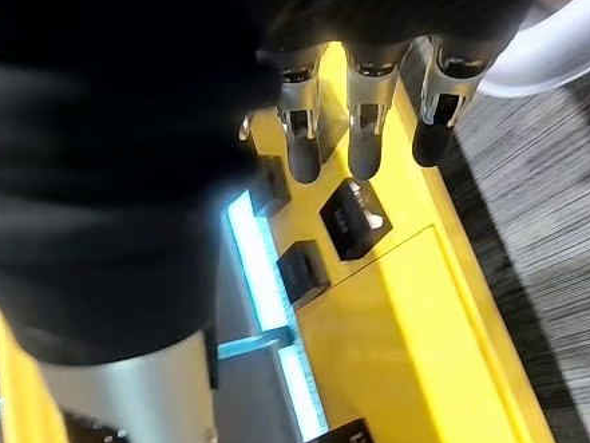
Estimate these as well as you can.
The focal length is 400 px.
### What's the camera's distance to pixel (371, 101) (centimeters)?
13.5

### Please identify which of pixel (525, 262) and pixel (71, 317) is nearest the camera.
pixel (71, 317)

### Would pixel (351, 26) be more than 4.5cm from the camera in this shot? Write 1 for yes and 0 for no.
1

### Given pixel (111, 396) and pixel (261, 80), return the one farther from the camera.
pixel (111, 396)

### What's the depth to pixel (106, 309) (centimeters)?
7.6

